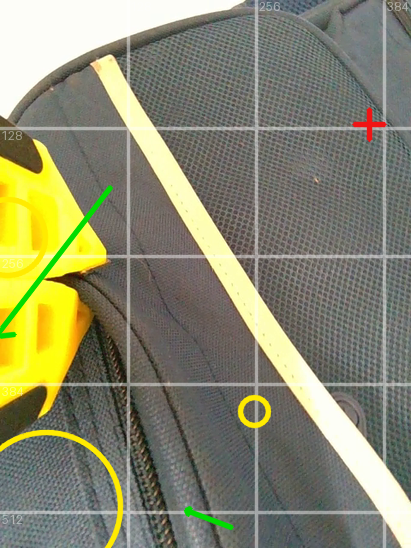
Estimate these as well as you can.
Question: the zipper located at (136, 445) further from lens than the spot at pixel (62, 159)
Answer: No

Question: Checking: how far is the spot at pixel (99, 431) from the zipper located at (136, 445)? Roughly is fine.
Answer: 10 millimetres

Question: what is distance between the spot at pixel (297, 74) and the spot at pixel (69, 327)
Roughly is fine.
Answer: 117 millimetres

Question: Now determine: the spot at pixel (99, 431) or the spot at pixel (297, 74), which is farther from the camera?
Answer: The spot at pixel (297, 74)

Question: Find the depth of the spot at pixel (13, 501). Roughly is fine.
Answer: 84 millimetres

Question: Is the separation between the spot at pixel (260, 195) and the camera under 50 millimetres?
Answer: No

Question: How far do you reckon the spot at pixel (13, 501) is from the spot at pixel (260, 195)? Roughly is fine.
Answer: 111 millimetres

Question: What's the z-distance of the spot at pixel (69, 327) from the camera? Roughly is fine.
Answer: 72 millimetres

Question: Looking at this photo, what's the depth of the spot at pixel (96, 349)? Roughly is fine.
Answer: 83 millimetres

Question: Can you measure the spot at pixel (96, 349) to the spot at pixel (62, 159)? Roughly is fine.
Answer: 78 millimetres

